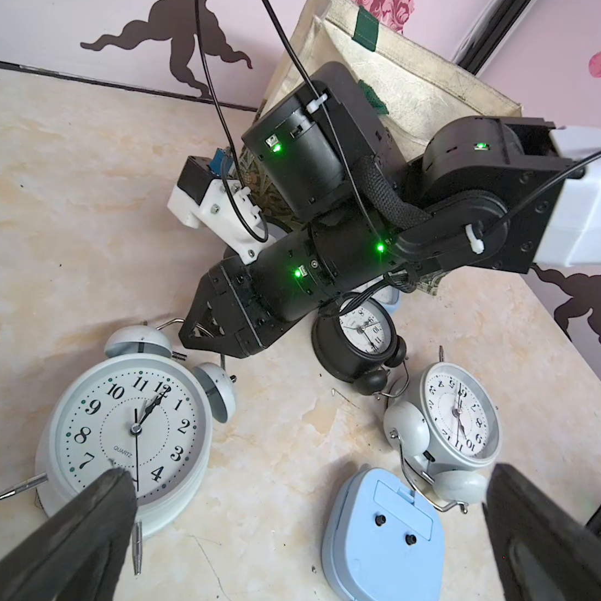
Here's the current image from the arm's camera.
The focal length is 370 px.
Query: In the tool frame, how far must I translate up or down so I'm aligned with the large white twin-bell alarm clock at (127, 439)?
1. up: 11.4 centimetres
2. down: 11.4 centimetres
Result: 2
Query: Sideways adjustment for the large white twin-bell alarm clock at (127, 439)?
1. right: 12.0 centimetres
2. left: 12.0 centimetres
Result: 2
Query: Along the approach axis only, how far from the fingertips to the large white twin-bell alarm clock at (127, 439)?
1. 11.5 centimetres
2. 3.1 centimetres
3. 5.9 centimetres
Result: 1
